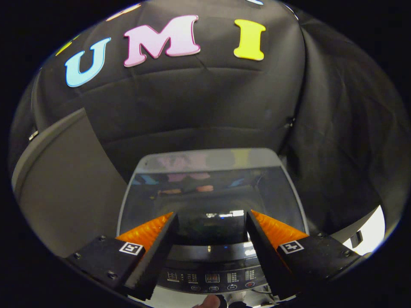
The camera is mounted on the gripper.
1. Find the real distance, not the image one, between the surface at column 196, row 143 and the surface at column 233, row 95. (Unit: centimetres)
~36.3 centimetres
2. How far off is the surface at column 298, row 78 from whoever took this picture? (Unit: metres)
Depth: 0.552 metres.
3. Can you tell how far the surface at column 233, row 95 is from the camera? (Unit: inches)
Its depth is about 24.7 inches.
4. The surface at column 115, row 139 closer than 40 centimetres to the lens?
nope
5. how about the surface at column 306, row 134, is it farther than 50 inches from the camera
nope
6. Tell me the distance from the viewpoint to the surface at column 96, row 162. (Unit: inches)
Somewhere near 8.9 inches.
